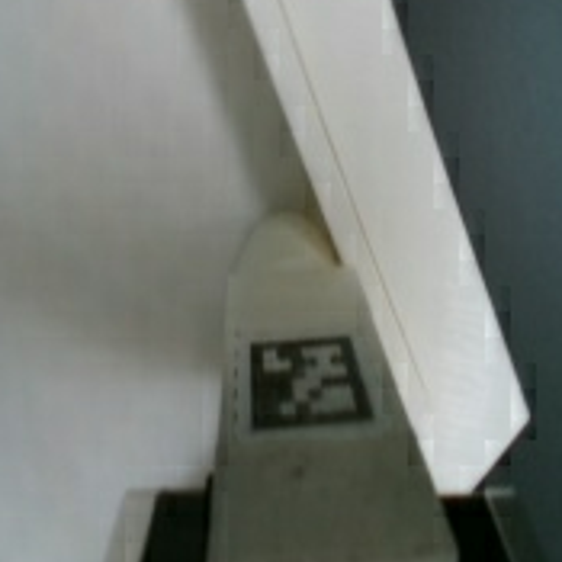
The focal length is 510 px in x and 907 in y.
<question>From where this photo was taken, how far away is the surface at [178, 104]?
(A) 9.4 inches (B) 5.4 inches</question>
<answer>B</answer>
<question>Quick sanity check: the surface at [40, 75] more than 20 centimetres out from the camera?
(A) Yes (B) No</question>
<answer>B</answer>
